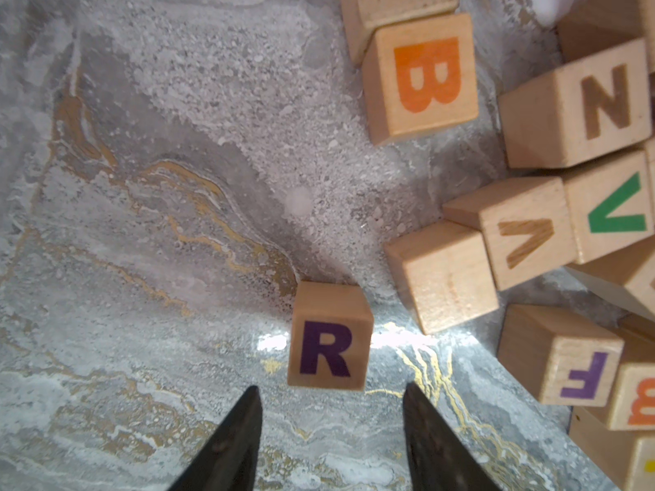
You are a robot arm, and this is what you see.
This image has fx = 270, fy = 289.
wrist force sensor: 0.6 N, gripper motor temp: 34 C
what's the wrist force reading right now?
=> 0.6 N
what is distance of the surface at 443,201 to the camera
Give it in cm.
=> Roughly 12.0 cm
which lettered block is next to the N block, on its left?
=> the orange B block
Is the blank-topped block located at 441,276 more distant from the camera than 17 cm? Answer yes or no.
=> No
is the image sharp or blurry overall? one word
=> sharp
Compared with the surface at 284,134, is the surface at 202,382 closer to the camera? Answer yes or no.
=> No
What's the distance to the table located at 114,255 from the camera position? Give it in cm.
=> Roughly 12.2 cm
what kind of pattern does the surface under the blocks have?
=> grey marble with tan veins
